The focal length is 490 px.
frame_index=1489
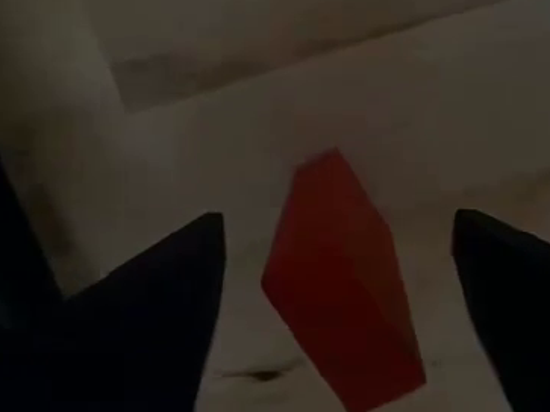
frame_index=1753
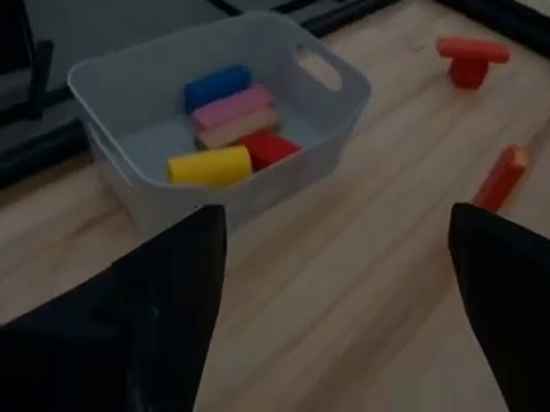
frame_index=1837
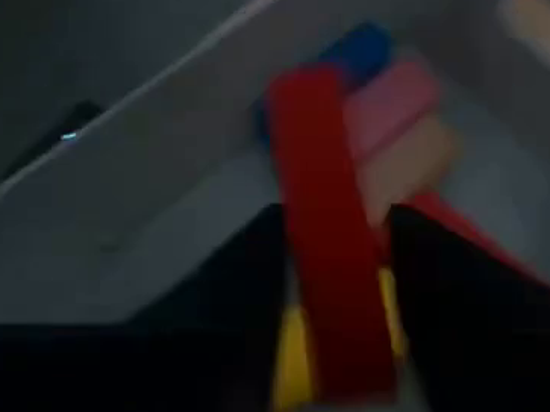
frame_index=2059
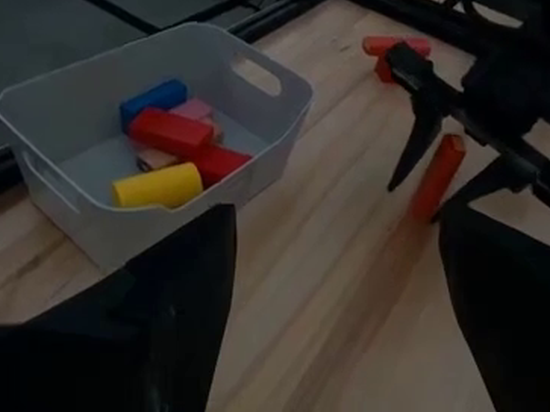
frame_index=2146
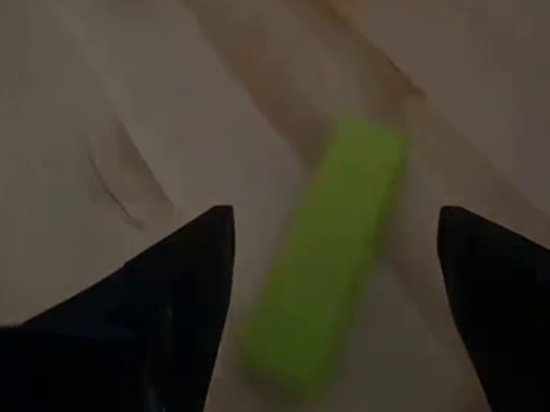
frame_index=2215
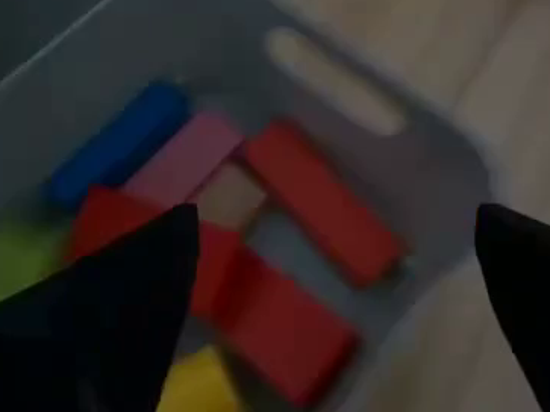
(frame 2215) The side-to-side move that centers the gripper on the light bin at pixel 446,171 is 37 millimetres right.
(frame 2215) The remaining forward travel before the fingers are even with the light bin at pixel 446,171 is 48 millimetres.
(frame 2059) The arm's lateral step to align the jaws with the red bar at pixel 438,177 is 101 millimetres right.
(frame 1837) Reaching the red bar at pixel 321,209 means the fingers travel 5 millimetres left, 12 millimetres up and 12 millimetres back.
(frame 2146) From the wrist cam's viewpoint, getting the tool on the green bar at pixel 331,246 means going down.
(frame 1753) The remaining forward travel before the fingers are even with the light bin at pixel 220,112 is 307 millimetres.
